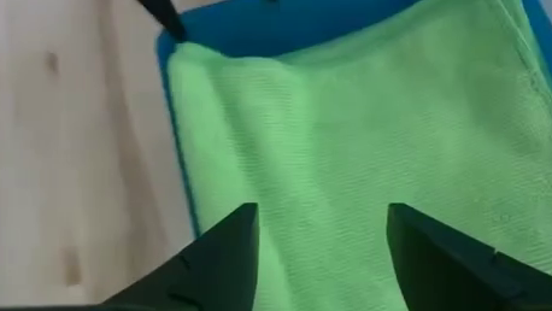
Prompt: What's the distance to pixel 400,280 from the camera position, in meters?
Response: 0.097 m

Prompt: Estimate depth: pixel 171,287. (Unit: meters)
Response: 0.062 m

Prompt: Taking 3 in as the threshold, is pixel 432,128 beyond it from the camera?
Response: Yes

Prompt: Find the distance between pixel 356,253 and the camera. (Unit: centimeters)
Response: 17.8 cm

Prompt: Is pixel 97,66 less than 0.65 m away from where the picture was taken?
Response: Yes

